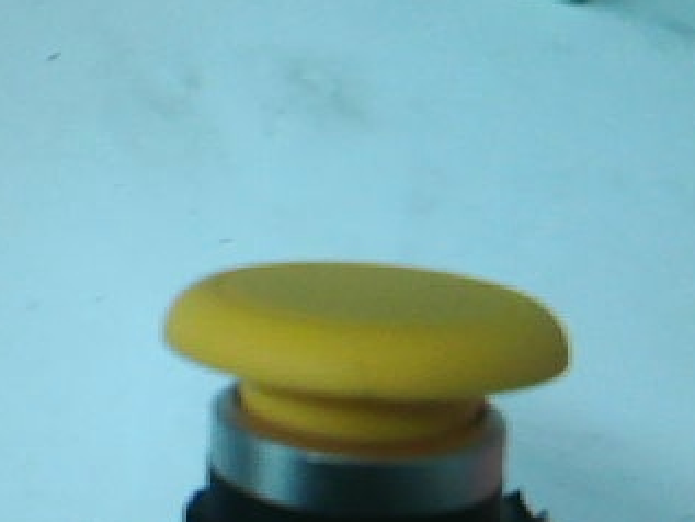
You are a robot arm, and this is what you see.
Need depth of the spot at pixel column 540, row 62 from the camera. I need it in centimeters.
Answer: 34.1 cm
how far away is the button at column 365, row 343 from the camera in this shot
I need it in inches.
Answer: 3.7 in
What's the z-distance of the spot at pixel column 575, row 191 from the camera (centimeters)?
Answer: 33.0 cm
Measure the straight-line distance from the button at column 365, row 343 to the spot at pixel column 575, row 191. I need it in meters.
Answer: 0.247 m
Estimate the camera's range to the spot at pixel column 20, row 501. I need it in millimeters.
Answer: 329 mm
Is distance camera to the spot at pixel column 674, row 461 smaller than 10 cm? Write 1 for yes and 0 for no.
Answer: 0
